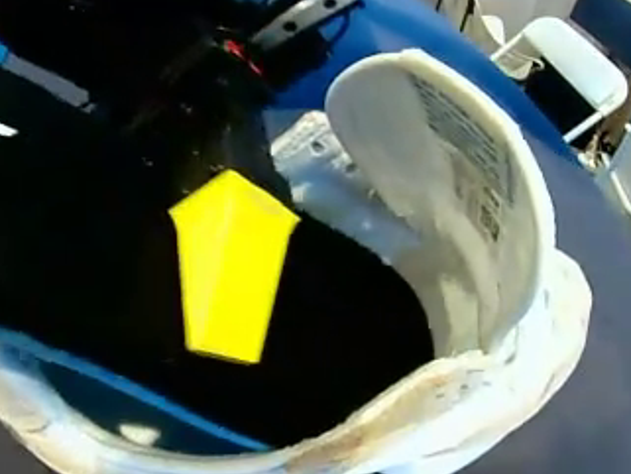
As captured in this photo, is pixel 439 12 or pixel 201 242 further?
pixel 439 12

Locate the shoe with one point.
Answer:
(457, 309)

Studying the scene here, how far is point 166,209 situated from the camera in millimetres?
92

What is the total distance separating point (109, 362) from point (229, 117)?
0.067 meters

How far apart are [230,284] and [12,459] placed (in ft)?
0.528

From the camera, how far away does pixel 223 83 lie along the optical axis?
0.371 ft

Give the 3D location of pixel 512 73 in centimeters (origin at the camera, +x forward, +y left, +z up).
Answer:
(167.8, -92.2, 79.5)

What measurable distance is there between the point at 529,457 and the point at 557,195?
0.253 m

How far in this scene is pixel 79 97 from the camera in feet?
1.056

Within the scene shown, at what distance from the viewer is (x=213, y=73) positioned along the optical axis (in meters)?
0.117

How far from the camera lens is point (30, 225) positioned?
61mm

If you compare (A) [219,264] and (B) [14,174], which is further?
(A) [219,264]

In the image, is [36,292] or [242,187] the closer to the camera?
[36,292]

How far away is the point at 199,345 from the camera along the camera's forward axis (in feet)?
0.266

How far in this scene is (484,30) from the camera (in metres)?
1.577

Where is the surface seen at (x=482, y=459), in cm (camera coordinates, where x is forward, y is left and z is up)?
(18.5, -9.4, -10.9)

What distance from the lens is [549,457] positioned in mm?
192

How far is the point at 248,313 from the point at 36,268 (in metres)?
0.047
